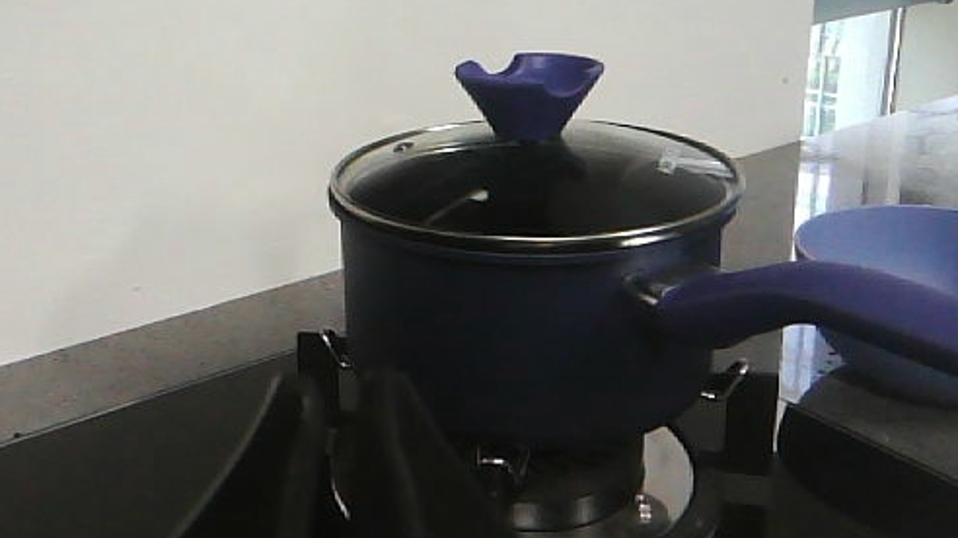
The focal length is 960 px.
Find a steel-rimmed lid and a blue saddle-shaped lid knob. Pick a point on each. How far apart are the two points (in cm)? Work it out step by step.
Steel-rimmed lid: at (666, 193), depth ≈ 35.5 cm
Blue saddle-shaped lid knob: at (528, 100), depth ≈ 36.9 cm
Difference in the image plane ≈ 6.0 cm
Depth difference = 36.9 − 35.5 = 1.4 cm
Straight-line distance = √(difference in the image plane² + depth difference²) = √(6.0² + 1.4²) = 6.2 cm
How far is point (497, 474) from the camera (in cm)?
36.2
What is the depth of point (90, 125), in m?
0.57
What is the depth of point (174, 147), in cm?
60.0
